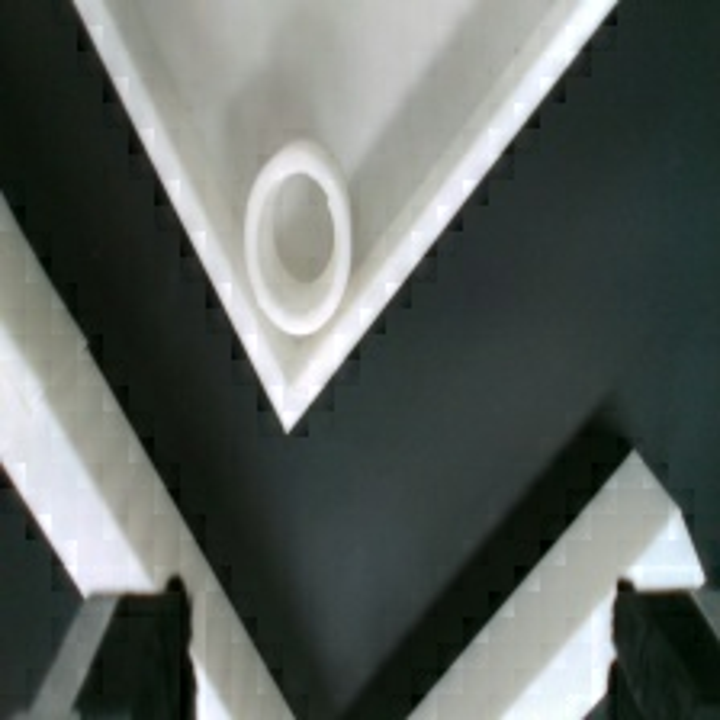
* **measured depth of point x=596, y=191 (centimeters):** 18.8
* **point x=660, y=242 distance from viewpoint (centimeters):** 19.2
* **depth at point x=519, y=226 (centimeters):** 18.9
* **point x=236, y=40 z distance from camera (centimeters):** 17.4
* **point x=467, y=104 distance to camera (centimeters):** 18.1
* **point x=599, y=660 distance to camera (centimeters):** 18.9
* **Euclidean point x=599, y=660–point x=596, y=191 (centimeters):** 9.8
